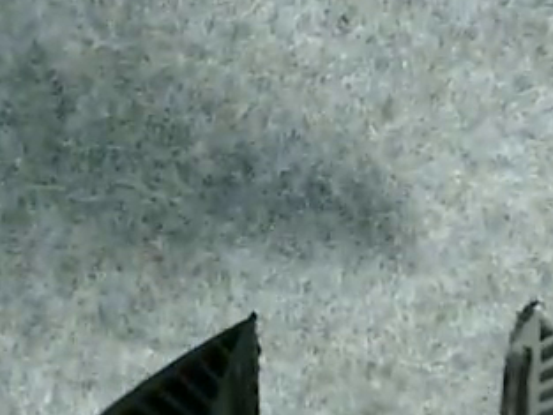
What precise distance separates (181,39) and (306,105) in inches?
1.04

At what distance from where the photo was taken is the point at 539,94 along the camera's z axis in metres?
0.14

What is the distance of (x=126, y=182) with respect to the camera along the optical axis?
154 mm

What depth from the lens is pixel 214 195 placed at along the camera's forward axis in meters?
0.15

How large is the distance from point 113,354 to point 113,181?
3.4 centimetres

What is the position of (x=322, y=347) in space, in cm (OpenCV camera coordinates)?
(0.9, 2.7, 15.3)

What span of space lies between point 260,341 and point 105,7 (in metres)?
0.07

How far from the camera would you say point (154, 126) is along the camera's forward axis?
15.2cm

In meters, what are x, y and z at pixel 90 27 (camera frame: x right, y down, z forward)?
(-0.035, -0.034, 0.152)

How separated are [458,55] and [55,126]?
77 millimetres

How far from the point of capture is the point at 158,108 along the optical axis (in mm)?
152

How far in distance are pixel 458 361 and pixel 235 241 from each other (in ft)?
0.16

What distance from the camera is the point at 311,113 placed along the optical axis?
5.85 inches

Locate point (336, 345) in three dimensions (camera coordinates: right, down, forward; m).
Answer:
(0.012, 0.026, 0.152)

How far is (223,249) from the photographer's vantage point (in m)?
0.15

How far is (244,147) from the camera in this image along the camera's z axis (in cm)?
15.1

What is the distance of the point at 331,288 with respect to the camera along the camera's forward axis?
0.15 metres
